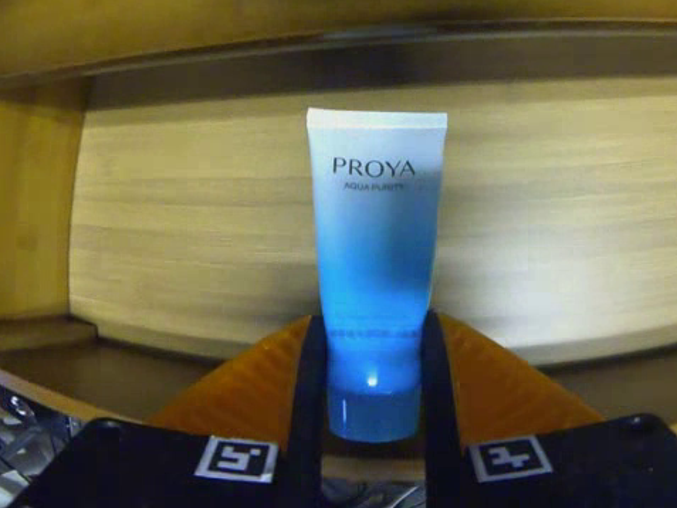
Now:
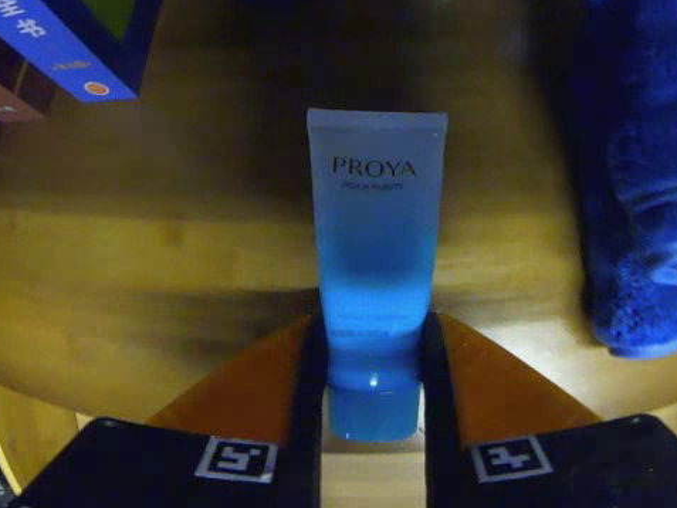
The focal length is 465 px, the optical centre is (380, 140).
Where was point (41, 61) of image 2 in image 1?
out of view
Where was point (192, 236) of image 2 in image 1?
out of view
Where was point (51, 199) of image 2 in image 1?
out of view
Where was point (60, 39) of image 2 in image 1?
out of view
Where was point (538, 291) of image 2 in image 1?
out of view
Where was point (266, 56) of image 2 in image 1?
out of view
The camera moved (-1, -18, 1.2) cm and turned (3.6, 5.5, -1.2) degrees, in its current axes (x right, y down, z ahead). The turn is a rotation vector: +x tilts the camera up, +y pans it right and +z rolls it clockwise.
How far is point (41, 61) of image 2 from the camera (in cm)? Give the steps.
Match in image 1: out of view, so can't triangulate
Estimated depth ≈ 17.0 cm
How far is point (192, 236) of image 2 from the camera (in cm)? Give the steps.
Match in image 1: out of view, so can't triangulate
Estimated depth ≈ 18.8 cm
